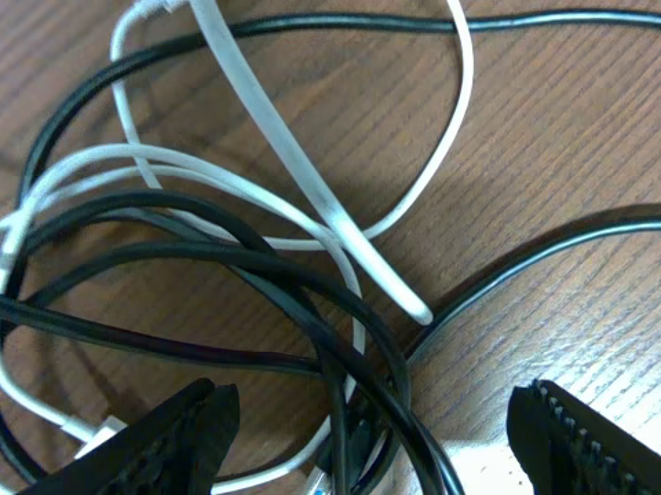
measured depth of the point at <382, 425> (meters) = 0.07
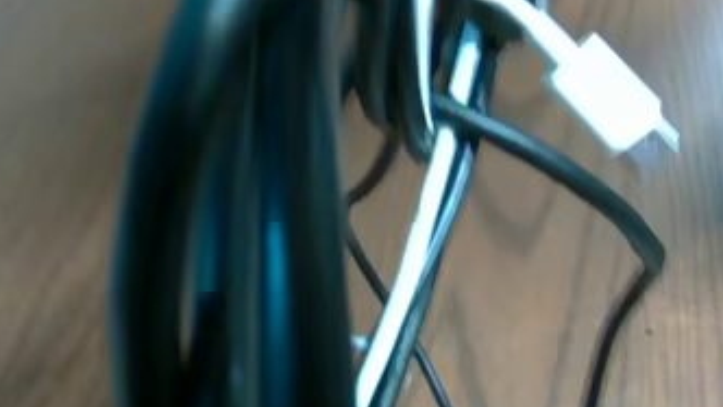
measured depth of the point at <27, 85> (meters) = 0.51
